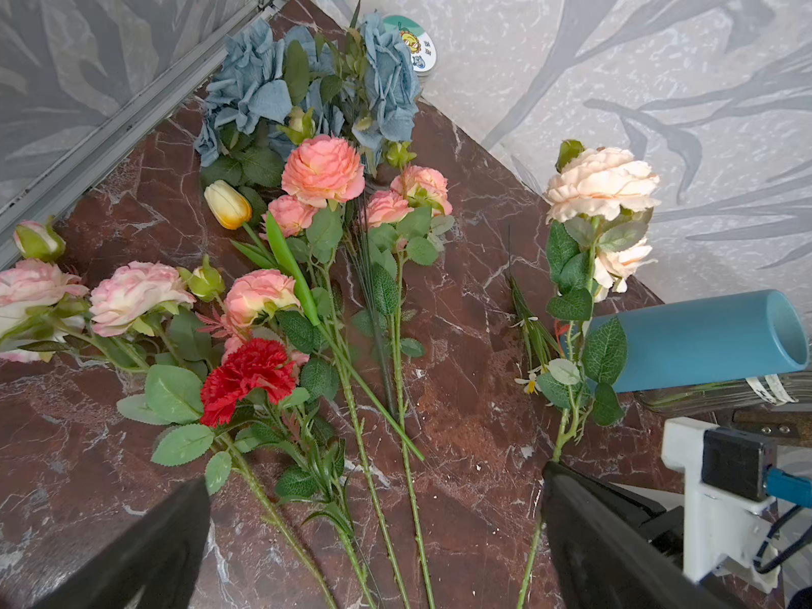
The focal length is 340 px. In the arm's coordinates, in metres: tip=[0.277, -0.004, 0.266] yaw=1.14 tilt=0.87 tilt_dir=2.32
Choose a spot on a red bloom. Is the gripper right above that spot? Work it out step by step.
Red bloom: pixel (254, 366)
Where the gripper would land: (272, 448)
Offset right in the picture ≈ -0.023 m
Offset up in the picture ≈ 0.053 m
Picture right, in the arm's axes = (cos(yaw), sin(yaw)) = (cos(1.14), sin(1.14)) = (0.418, 0.909)
Picture up, in the arm's axes = (-sin(yaw), cos(yaw)) = (-0.909, 0.418)
Move = offset right × picture right + offset up × picture up = -0.023 × (0.418, 0.909) + 0.053 × (-0.909, 0.418) = (-0.058, 0.001) m
New position = tip + move = (0.277, -0.004) + (-0.058, 0.001) = (0.219, -0.003) m
Length of the move = √((-0.058)² + 0.001²) = 0.058 m
Lined up (within 0.02 m)? 0.058 ≥ 0.02, so no
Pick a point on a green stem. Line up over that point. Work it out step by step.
Green stem: pixel (241, 464)
Where the gripper would land: (272, 448)
Offset right in the picture ≈ -0.021 m
Offset up in the picture ≈ -0.013 m
Picture right, in the arm's axes = (cos(yaw), sin(yaw)) = (cos(1.14), sin(1.14)) = (0.418, 0.909)
Picture up, in the arm's axes = (-sin(yaw), cos(yaw)) = (-0.909, 0.418)
Move = offset right × picture right + offset up × picture up = -0.021 × (0.418, 0.909) + (-0.013) × (-0.909, 0.418) = (0.003, -0.025) m
New position = tip + move = (0.277, -0.004) + (0.003, -0.025) = (0.280, -0.029) m
Length of the move = √(0.003² + (-0.025)²) = 0.025 m
Already lined up (within 0.02 m)? 0.025 ≥ 0.02, so no
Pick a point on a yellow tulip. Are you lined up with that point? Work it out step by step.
Yellow tulip: pixel (231, 208)
Where the gripper would land: (272, 448)
Offset right in the picture ≈ -0.053 m
Offset up in the picture ≈ 0.198 m
Picture right, in the arm's axes = (cos(yaw), sin(yaw)) = (cos(1.14), sin(1.14)) = (0.418, 0.909)
Picture up, in the arm's axes = (-sin(yaw), cos(yaw)) = (-0.909, 0.418)
Move = offset right × picture right + offset up × picture up = -0.053 × (0.418, 0.909) + 0.198 × (-0.909, 0.418) = (-0.202, 0.035) m
New position = tip + move = (0.277, -0.004) + (-0.202, 0.035) = (0.075, 0.031) m
Length of the move = √((-0.202)² + 0.035²) = 0.205 m
Lined up (within 0.02 m)? 0.205 ≥ 0.02, so no
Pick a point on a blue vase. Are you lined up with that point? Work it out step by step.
Blue vase: pixel (724, 337)
Where the gripper would land: (272, 448)
Offset right in the picture ≈ 0.398 m
Offset up in the picture ≈ 0.089 m
Picture right, in the arm's axes = (cos(yaw), sin(yaw)) = (cos(1.14), sin(1.14)) = (0.418, 0.909)
Picture up, in the arm's axes = (-sin(yaw), cos(yaw)) = (-0.909, 0.418)
Move = offset right × picture right + offset up × picture up = 0.398 × (0.418, 0.909) + 0.089 × (-0.909, 0.418) = (0.085, 0.399) m
New position = tip + move = (0.277, -0.004) + (0.085, 0.399) = (0.362, 0.395) m
Length of the move = √(0.085² + 0.399²) = 0.408 m
Lined up (within 0.02 m)? 0.408 ≥ 0.02, so no
